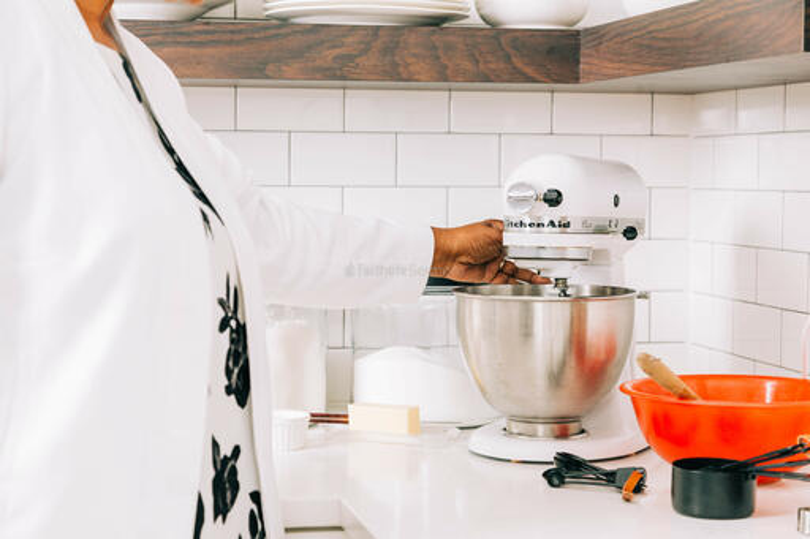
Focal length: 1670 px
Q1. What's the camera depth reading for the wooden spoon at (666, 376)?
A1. 185 cm

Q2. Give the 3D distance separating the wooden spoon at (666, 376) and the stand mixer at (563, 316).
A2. 17 cm

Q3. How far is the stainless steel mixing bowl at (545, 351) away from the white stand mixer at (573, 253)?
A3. 14 cm

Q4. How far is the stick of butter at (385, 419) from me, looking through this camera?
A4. 213 cm

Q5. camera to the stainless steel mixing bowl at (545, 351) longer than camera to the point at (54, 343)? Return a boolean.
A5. True

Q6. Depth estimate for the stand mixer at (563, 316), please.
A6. 197 cm

